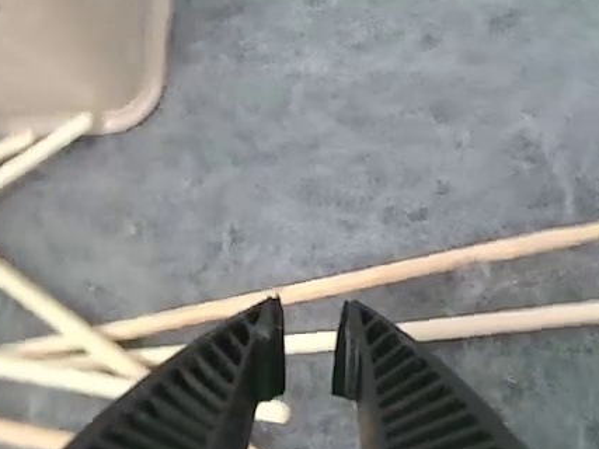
extra depth of the surface at (197,0) over the surface at (575,72)	0.04 m
distance from the surface at (575,72) to the surface at (128,400)	0.18 m
distance the surface at (83,236) to the surface at (197,0)	0.10 m
the surface at (566,212)/the surface at (128,400) closer to camera	the surface at (128,400)
the surface at (345,329) camera depth	0.13 m
measured depth of the surface at (302,411)	0.17 m
Distance (the surface at (566,212), the surface at (345,329))	0.10 m
the surface at (83,236) observed depth	0.21 m
